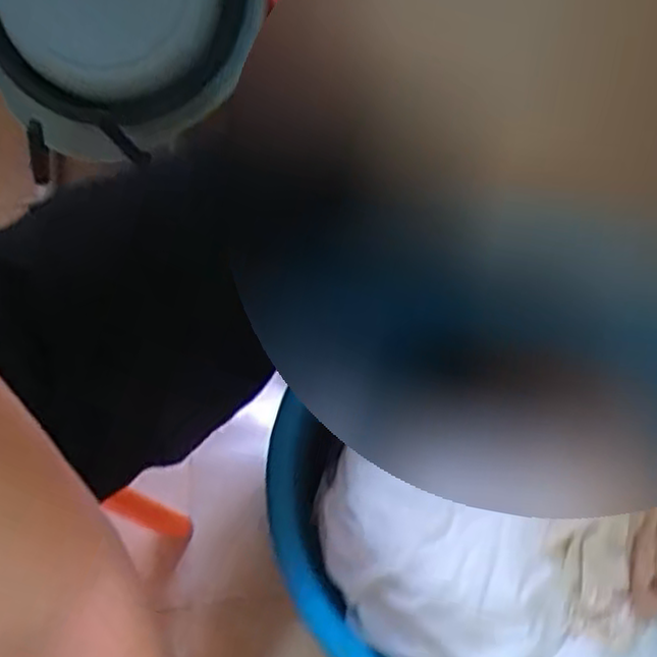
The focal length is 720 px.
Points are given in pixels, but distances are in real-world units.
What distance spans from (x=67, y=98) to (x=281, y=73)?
0.299m

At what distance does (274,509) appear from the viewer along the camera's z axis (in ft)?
2.209

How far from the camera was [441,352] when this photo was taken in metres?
0.818

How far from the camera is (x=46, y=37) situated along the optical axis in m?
0.949

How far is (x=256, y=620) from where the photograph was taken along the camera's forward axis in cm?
80.3

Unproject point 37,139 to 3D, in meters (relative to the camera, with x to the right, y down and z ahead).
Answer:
(-0.332, -0.220, 0.889)

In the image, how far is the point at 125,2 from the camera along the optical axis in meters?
0.941

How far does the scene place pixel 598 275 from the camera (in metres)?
0.624

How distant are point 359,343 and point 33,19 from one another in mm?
563

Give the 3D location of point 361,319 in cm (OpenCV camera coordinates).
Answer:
(4.2, -1.0, 85.8)

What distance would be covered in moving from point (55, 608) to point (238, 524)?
23.19 inches

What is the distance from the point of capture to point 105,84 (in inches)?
37.85

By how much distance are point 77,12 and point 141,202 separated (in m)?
0.239

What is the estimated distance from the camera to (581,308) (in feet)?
2.212

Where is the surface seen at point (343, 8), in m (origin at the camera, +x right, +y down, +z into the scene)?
(0.022, -0.384, 0.874)

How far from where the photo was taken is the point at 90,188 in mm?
965

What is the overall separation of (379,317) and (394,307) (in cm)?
2.6

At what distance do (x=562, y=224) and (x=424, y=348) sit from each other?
250 mm
